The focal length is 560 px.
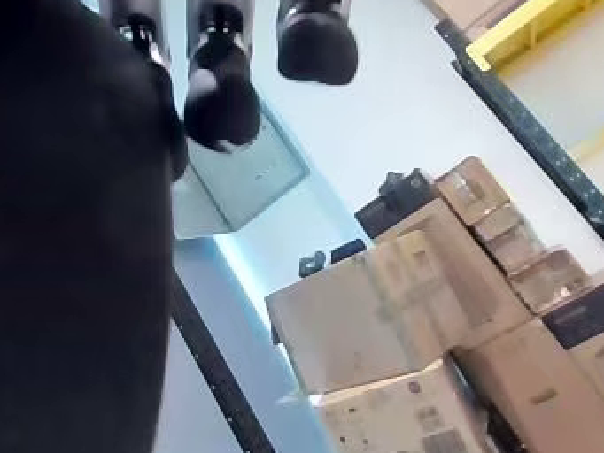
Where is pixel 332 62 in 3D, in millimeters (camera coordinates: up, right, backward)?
(33, 6, -117)

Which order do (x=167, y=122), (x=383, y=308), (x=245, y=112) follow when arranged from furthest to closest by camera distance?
(x=383, y=308) → (x=245, y=112) → (x=167, y=122)

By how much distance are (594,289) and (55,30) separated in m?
1.53

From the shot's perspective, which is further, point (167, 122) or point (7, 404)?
point (167, 122)

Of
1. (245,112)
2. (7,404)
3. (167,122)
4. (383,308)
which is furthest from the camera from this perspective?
(383,308)

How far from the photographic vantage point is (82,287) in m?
0.06

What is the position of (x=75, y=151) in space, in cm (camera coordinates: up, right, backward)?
(0.9, -2.7, -6.4)

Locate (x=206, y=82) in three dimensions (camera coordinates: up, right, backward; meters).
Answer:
(0.028, -0.018, -0.106)

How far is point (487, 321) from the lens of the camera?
1.51 meters

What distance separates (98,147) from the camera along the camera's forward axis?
6.7cm

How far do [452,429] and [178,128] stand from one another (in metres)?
1.30

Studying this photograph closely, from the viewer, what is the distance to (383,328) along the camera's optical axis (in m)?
1.31

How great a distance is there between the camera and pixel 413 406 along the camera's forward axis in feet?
4.20

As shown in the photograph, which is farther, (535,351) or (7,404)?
(535,351)

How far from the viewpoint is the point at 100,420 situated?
63 mm

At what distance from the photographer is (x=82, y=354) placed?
0.06m

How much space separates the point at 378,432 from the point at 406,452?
0.212 feet

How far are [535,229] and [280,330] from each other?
701 mm

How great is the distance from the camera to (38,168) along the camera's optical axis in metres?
0.06

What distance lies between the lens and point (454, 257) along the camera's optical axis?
152.1 cm

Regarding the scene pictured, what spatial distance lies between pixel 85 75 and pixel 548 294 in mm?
1541

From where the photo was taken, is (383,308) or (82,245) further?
(383,308)
